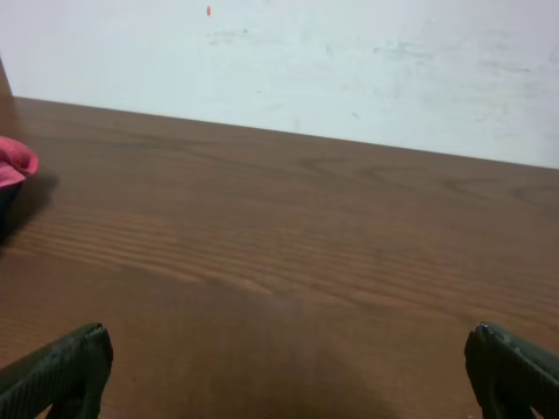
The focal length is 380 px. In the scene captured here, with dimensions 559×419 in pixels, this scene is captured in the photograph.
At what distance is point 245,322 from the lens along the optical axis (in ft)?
0.988

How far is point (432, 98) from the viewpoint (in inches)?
21.88

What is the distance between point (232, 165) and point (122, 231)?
179 millimetres

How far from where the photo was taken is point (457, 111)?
22.06 inches

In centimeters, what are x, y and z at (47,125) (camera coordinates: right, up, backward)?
(-35.2, 12.8, -58.1)

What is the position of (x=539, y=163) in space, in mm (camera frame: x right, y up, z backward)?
(412, 73, -581)

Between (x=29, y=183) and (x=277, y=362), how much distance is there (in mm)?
365

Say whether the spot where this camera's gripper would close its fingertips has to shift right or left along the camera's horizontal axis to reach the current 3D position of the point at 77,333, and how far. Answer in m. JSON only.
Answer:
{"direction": "left", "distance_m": 0.047}

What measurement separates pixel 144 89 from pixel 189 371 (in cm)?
49.9

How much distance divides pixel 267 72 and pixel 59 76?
13.83 inches

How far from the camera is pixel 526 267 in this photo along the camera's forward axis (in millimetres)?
381

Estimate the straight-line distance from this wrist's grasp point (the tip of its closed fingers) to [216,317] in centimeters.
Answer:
22.1

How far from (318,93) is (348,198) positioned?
202 mm

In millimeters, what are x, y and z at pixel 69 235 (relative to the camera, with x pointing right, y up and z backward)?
(-205, -26, -374)

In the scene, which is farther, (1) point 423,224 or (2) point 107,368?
(1) point 423,224

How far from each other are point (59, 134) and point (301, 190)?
1.200ft

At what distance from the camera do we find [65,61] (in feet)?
2.037

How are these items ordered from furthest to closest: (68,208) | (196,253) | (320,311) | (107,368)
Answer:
(68,208), (196,253), (320,311), (107,368)

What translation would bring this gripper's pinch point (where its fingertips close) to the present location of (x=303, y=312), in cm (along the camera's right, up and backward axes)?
(1.8, -5.2, -21.9)

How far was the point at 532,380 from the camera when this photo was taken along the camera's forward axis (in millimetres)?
70

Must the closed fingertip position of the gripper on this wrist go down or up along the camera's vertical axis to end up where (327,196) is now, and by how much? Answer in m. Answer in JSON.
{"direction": "up", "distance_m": 0.050}

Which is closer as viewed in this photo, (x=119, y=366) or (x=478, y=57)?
(x=119, y=366)

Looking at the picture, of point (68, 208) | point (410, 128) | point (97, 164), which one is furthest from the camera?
point (410, 128)

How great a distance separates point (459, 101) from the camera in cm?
55.3

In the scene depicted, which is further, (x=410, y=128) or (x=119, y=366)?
(x=410, y=128)

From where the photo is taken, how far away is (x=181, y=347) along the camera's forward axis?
0.279 m

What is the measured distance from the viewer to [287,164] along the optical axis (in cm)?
52.8
